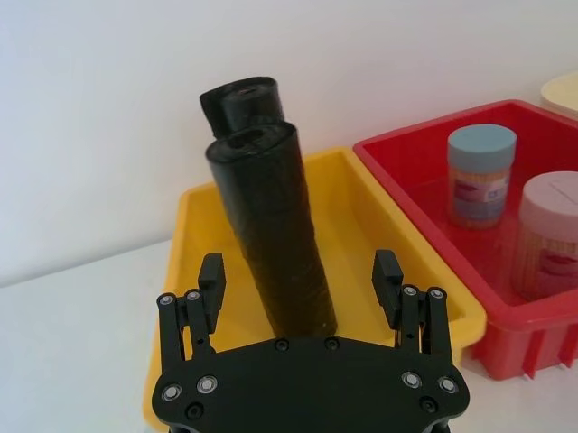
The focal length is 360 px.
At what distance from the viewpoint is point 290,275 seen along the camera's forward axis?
0.21 meters

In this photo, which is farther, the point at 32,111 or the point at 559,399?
the point at 32,111

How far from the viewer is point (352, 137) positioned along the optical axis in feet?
1.33

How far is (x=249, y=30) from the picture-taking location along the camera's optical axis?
0.33 metres

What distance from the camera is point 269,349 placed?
11.8 centimetres

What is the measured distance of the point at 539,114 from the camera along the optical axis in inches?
13.72

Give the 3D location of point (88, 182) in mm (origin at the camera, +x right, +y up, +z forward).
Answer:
(-207, 37, 366)

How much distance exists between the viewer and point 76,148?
0.34m

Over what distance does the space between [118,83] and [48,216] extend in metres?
0.17

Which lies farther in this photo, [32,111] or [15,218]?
[15,218]

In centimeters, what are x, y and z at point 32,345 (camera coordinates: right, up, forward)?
(-23.5, -11.8, 32.3)

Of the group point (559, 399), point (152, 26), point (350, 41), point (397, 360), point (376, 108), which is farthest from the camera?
point (376, 108)

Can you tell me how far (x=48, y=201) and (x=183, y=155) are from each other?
0.15m

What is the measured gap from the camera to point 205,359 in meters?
0.12

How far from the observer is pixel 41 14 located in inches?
11.22

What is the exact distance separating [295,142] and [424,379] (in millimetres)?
123

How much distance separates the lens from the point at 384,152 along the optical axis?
1.253ft

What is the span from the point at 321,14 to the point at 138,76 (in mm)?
179

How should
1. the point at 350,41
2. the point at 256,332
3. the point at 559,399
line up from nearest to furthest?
the point at 559,399
the point at 256,332
the point at 350,41

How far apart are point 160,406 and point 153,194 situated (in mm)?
316

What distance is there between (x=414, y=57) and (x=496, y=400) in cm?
32.3

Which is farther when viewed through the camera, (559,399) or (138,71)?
(138,71)

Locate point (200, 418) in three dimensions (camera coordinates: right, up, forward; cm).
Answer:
(-2.4, -5.6, 9.9)
